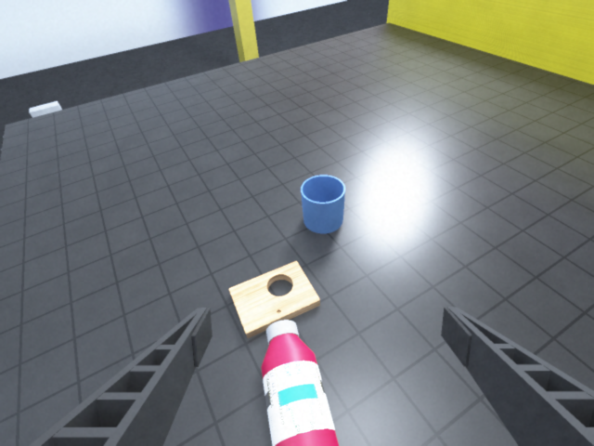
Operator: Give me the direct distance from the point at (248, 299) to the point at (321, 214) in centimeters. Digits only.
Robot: 13.8
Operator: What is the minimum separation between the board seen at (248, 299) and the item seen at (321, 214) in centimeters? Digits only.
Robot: 6.0
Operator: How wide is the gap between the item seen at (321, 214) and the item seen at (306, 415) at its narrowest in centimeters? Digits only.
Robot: 14.7
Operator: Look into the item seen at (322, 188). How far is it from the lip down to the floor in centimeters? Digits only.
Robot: 5.0
